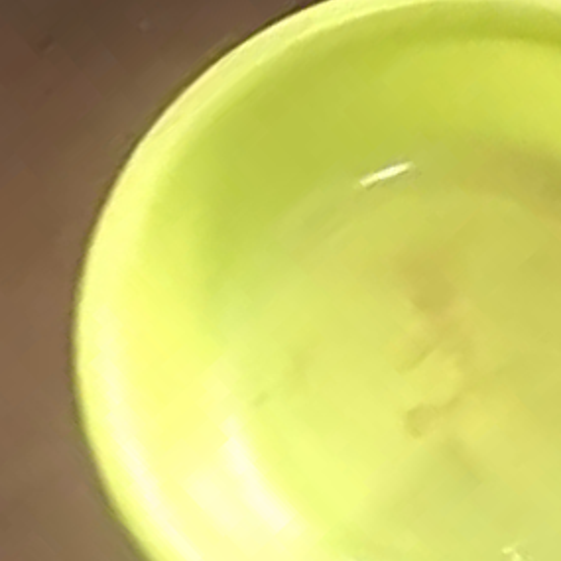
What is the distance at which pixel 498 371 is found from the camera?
27.45 inches

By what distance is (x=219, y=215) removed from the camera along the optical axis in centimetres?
71.2

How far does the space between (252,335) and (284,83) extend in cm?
13.6

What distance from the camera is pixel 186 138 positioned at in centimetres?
70.1

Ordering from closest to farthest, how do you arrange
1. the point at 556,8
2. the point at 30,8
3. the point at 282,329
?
the point at 556,8 → the point at 282,329 → the point at 30,8

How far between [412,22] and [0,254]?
85.0cm

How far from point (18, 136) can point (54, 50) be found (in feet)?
0.36

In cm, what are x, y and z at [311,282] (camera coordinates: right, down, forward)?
(1.7, 0.1, 71.3)

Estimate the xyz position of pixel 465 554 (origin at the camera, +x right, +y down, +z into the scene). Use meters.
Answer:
(0.093, 0.138, 0.648)

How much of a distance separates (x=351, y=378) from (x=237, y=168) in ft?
0.43

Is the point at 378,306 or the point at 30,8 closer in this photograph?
the point at 378,306

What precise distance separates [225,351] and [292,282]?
5.5 cm

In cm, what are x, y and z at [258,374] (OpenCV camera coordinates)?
(-1.2, 5.1, 69.4)

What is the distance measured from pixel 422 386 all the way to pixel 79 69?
91.5 cm

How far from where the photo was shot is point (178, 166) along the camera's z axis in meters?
0.70

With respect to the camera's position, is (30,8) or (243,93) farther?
(30,8)

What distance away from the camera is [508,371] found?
2.288ft

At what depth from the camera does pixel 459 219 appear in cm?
71.0

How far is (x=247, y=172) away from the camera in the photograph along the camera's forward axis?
0.71 metres

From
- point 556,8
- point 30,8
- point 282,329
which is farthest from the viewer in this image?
point 30,8

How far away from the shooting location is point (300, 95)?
0.70 metres

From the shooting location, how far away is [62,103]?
1.49m

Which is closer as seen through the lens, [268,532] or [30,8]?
[268,532]
